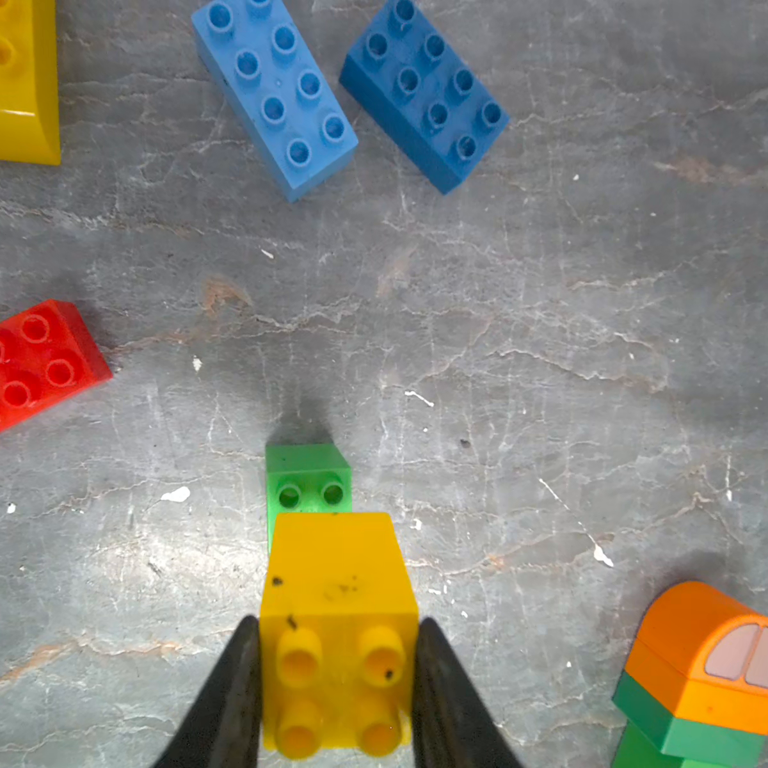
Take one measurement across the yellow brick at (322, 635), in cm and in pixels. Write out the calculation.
True size ≈ 3.0 cm
Endpoints: (261, 635), (416, 635)
Size in pixels = 416 - 261 = 155 px
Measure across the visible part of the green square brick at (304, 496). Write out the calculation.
True size ≈ 3.1 cm
Endpoints: (266, 498), (351, 495)
Size in pixels = sqrt((351 - 266)^2 + (498 - 495)^2) = 85 px
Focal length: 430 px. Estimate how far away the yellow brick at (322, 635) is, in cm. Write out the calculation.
Depth = focal length * true size / size in pixels = 430 * 3.0 / 155 = 8.3 cm
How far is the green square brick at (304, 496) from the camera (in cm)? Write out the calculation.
Depth = focal length * true size / size in pixels = 430 * 3.1 / 85 = 15.7 cm
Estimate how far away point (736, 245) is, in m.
0.224
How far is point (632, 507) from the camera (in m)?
0.232
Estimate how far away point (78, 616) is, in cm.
18.4
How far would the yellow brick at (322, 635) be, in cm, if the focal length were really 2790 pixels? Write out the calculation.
Depth = focal length * true size / size in pixels = 2790 * 3.0 / 155 = 54.0 cm
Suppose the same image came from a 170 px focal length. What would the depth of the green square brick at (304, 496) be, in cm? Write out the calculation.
Depth = focal length * true size / size in pixels = 170 * 3.1 / 85 = 6.2 cm
